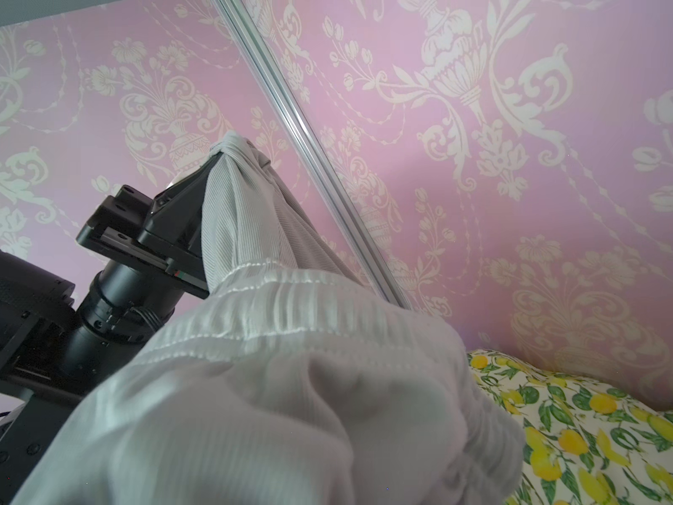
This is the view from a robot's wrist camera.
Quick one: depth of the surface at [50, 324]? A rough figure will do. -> Looking through the camera, the surface at [50, 324] is about 19cm away.
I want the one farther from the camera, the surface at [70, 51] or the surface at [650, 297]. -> Checking the surface at [70, 51] against the surface at [650, 297], the farther from the camera turns out to be the surface at [70, 51].
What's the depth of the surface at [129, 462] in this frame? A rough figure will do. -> From the lens, the surface at [129, 462] is about 5cm away.
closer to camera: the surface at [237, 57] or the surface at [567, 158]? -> Between the surface at [237, 57] and the surface at [567, 158], the lens is nearest to the surface at [567, 158].
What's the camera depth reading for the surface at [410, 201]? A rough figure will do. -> The depth of the surface at [410, 201] is 49cm.
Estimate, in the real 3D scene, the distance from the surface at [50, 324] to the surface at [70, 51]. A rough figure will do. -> The surface at [50, 324] and the surface at [70, 51] are 47cm apart.
